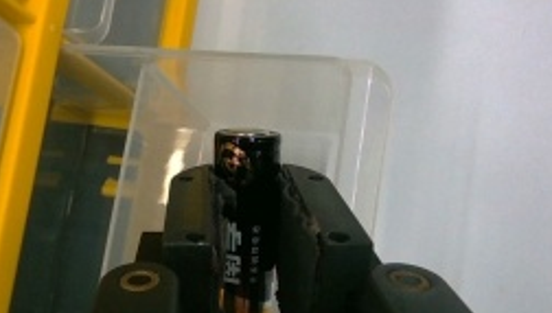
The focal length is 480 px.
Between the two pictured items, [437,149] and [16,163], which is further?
[437,149]

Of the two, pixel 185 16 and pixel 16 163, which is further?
pixel 185 16

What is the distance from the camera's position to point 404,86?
9.56 inches

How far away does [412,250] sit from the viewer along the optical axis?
8.82 inches

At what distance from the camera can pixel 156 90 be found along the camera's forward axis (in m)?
0.157

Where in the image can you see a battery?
(246, 239)

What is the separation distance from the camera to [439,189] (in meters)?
0.229

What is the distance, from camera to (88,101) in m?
0.221

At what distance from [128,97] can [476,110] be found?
0.158 meters

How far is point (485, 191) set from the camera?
225 mm

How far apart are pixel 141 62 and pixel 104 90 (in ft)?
0.158

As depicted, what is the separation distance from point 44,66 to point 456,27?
189 millimetres

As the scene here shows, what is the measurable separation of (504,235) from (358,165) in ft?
0.386

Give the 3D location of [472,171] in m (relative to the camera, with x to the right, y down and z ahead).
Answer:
(0.086, 0.007, 0.228)

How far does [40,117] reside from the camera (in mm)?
147

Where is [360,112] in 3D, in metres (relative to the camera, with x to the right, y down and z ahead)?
(0.023, -0.012, 0.139)

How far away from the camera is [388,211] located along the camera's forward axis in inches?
9.04

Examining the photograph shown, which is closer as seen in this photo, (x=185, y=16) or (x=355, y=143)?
(x=355, y=143)
